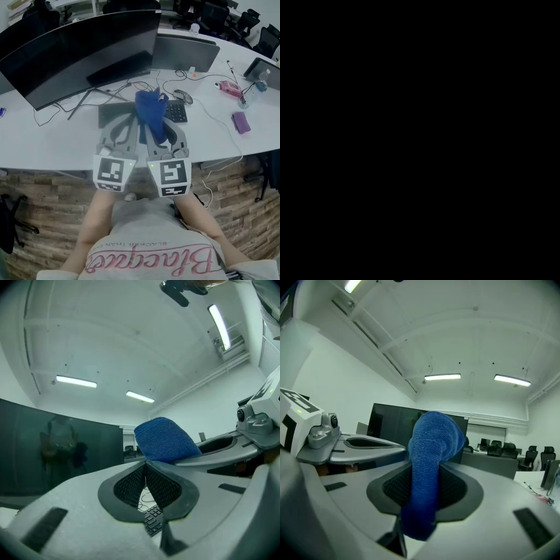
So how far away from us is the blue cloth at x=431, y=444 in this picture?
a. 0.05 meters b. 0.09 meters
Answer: b
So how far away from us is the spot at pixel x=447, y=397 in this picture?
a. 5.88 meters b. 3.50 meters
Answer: b
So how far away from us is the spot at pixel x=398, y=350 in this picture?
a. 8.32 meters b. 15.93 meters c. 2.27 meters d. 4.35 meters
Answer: c
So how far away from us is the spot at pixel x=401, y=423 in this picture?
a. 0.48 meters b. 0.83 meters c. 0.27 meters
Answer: a
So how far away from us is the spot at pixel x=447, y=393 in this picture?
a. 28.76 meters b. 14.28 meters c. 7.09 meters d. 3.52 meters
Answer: d
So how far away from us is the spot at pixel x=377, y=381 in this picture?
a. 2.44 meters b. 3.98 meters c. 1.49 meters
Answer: a
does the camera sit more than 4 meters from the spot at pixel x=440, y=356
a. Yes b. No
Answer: b
